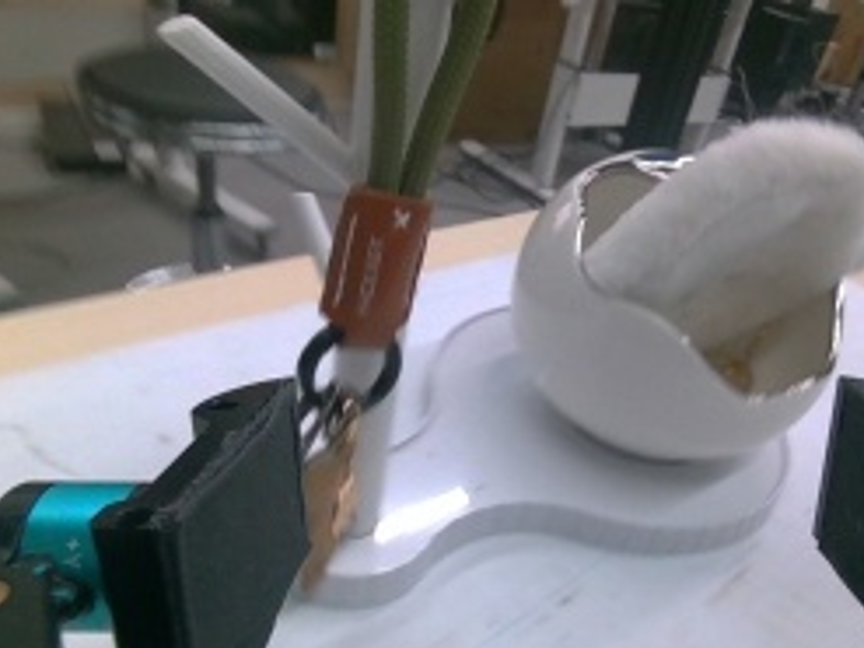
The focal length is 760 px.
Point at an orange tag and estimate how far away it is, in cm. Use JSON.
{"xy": [379, 264], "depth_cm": 18.8}
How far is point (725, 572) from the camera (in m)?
0.295
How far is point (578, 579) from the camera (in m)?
0.277
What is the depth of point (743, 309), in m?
0.315
